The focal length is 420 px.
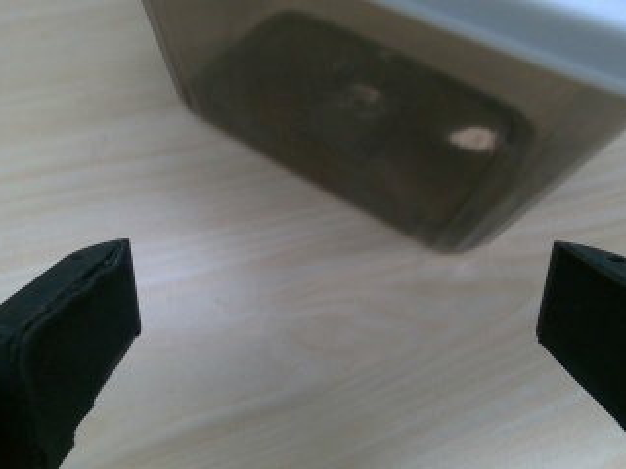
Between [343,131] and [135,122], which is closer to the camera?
[343,131]

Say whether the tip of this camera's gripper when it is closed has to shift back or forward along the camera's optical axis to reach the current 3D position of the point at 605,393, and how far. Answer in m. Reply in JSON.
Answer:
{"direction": "back", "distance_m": 0.037}

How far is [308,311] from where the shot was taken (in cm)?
19.2

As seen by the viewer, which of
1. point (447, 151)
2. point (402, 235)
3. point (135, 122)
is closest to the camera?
point (447, 151)

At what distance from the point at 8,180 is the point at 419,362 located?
22.0 cm

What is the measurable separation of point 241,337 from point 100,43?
0.727 feet

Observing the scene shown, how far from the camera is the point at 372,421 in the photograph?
17.1cm

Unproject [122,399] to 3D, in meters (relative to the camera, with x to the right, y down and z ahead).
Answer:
(-0.077, 0.066, 0.166)

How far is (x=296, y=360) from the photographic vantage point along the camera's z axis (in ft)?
0.59

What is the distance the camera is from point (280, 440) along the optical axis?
0.16m

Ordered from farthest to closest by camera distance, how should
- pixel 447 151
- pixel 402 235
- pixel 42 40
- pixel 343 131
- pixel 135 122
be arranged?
pixel 42 40, pixel 135 122, pixel 402 235, pixel 343 131, pixel 447 151

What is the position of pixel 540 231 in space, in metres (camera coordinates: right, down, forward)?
(0.118, -0.002, 0.223)

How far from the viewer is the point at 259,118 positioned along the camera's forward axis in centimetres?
21.3

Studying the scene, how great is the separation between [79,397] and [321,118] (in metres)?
0.15

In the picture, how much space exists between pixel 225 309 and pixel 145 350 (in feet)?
0.12

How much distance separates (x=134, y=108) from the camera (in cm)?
24.5

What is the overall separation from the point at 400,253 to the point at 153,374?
0.410 feet

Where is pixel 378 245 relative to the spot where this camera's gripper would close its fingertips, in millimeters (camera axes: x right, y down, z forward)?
(26, -1, 99)

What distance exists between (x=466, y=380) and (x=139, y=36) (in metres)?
0.29

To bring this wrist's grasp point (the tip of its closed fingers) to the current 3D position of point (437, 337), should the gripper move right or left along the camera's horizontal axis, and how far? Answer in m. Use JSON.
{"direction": "right", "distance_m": 0.049}

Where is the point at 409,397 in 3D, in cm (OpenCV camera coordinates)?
(4.0, 6.8, 17.7)

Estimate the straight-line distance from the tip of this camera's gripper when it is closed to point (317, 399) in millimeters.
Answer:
86

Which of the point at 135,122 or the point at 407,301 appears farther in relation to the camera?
the point at 135,122

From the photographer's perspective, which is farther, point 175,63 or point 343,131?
point 175,63

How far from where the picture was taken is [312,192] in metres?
0.23

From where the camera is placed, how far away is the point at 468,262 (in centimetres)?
21.1

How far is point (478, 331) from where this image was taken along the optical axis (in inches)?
7.63
